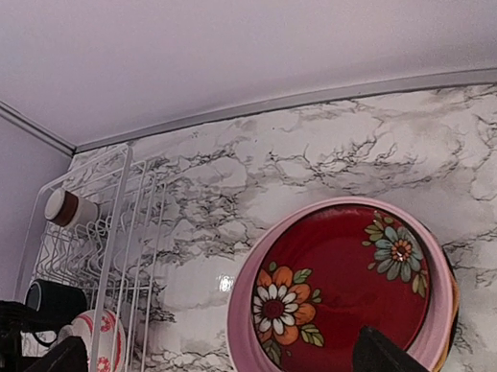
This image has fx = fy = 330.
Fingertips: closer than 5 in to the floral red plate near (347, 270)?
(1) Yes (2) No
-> 2
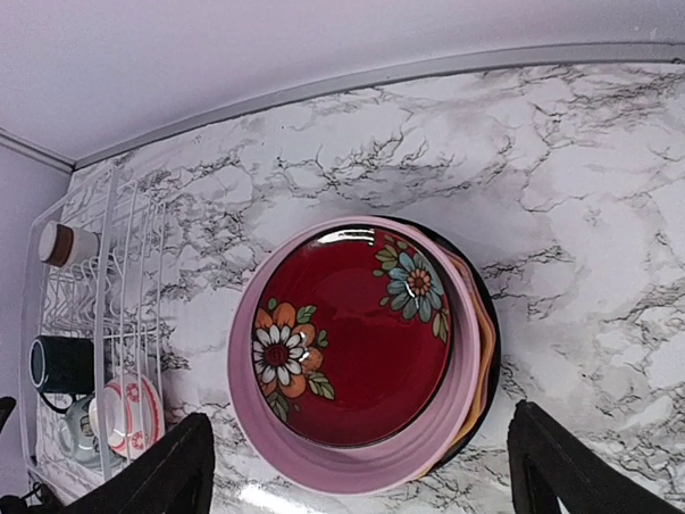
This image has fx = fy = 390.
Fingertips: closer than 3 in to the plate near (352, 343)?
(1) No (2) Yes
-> 1
